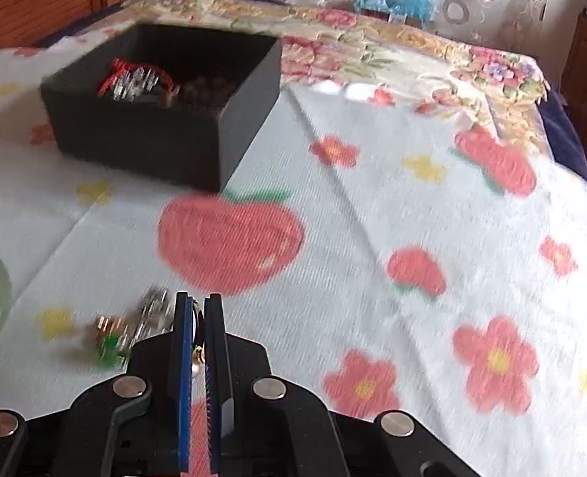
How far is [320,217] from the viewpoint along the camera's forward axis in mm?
234

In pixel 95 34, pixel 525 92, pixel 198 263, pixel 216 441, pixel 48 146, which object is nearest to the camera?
pixel 216 441

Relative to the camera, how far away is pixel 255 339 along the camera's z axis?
0.179 metres

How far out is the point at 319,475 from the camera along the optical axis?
0.059 meters

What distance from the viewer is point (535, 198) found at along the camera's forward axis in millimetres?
273

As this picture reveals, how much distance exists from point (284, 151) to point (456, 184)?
0.406 ft

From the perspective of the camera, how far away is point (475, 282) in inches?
8.45

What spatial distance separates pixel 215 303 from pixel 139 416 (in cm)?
4.6

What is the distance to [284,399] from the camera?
7.8 cm

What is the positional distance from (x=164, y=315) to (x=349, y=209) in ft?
0.404

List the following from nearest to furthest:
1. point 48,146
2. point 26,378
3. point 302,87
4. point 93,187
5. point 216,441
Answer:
1. point 216,441
2. point 26,378
3. point 93,187
4. point 48,146
5. point 302,87

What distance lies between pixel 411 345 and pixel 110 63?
28.0 centimetres

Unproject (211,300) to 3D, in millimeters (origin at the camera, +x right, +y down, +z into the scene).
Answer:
(-23, 18, 115)

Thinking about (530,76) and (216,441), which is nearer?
(216,441)

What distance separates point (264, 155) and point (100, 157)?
0.356 ft

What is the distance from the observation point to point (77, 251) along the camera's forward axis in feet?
0.644

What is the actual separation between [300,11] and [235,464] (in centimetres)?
142.8

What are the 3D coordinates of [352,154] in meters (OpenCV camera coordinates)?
(0.042, -0.057, 0.278)

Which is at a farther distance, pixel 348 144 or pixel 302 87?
pixel 302 87

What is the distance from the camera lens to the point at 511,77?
106.8cm

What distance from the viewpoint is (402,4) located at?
164.3 centimetres

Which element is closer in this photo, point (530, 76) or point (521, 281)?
point (521, 281)

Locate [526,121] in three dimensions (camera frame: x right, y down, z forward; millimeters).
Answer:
(641, -284, 933)
